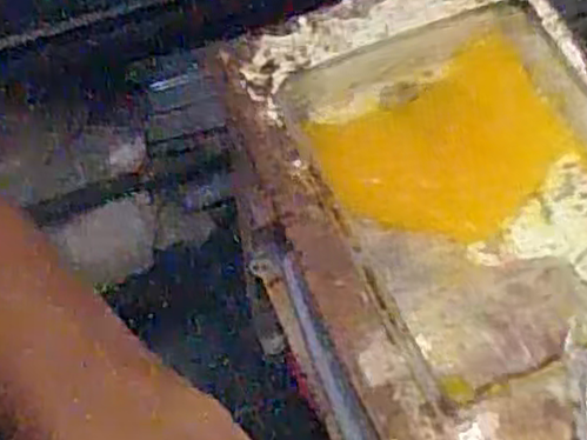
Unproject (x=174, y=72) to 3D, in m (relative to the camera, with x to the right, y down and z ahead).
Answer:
(-0.126, -0.156, 0.894)

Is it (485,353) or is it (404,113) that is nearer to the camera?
(485,353)

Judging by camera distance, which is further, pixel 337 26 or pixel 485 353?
pixel 337 26

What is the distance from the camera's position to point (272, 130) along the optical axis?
0.88 m

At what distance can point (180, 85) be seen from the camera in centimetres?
89.9

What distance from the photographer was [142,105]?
3.051 feet

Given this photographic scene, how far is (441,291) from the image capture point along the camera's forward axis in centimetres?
81.0

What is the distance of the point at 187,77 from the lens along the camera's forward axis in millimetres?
892

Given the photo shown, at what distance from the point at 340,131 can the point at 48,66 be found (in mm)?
328

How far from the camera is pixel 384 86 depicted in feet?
2.87

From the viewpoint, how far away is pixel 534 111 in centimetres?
86.6

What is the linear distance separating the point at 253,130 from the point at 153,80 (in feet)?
0.41

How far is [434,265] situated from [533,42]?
255mm

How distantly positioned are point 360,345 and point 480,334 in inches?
4.44

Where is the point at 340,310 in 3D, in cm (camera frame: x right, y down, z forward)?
(4.6, 8.7, 82.4)

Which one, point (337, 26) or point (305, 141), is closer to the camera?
point (305, 141)

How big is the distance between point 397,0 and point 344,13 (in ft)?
0.20

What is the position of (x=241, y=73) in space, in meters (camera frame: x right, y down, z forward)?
(-0.055, -0.156, 0.900)

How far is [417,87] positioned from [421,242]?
170 mm

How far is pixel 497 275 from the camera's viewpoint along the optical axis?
814 mm

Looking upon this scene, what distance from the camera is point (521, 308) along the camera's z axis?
2.632ft
